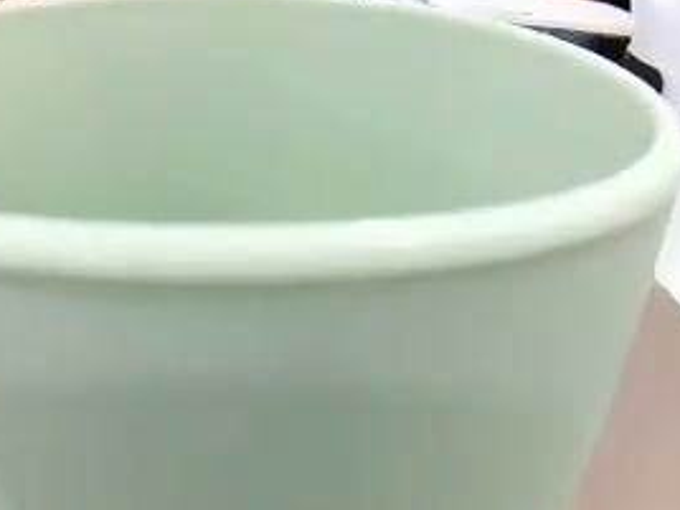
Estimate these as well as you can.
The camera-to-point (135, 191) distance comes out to 12.4 centimeters.
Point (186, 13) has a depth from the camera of 11.8 centimeters.
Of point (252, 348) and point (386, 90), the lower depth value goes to point (252, 348).
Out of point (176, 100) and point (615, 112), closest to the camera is point (615, 112).
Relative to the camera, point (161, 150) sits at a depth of 12.3 centimeters.
